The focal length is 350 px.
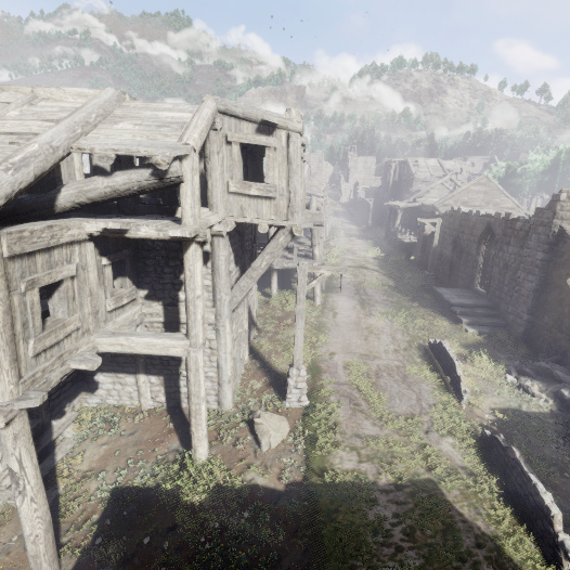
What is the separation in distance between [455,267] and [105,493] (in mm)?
22492

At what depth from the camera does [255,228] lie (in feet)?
55.5

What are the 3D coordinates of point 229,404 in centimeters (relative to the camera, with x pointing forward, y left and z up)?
(1136, 179, -389)

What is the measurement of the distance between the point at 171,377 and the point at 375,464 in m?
6.65

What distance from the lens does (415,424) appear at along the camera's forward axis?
10.5m

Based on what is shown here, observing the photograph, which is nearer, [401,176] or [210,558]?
[210,558]

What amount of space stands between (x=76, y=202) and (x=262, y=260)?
4.71 meters

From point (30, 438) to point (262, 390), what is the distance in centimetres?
698

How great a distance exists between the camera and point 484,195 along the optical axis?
3216cm

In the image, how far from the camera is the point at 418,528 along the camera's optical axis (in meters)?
7.71

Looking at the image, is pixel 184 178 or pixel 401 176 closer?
pixel 184 178

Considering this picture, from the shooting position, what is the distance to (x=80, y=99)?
361 inches

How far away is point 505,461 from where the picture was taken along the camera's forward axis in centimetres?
894

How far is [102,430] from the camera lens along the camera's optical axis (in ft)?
35.5

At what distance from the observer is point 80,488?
30.1 ft

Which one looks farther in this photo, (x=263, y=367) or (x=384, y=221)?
(x=384, y=221)

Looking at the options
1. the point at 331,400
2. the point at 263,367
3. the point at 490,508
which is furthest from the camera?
the point at 263,367

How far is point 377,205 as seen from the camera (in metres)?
61.3

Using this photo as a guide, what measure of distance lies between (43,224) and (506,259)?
63.9 feet

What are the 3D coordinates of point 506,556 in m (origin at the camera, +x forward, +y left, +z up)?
(7.14, -4.70, -5.75)

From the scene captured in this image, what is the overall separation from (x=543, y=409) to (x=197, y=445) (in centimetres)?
1141

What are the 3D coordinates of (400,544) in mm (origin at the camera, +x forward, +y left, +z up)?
(7406, -2513, -5620)

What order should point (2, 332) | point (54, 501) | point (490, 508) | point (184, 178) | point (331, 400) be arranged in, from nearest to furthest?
point (2, 332) → point (184, 178) → point (490, 508) → point (54, 501) → point (331, 400)
